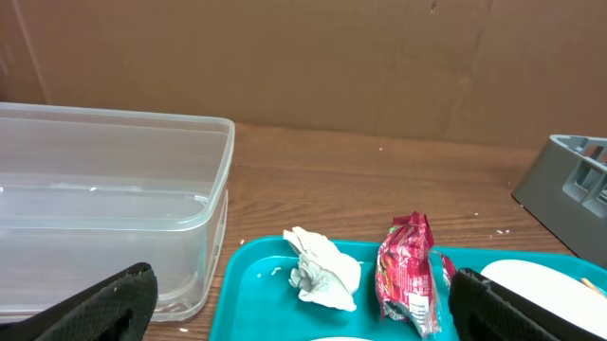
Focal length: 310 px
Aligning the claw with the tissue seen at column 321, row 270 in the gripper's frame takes 15 millimetres to the right and 117 millimetres down.
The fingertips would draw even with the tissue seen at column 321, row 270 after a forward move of 126 millimetres.
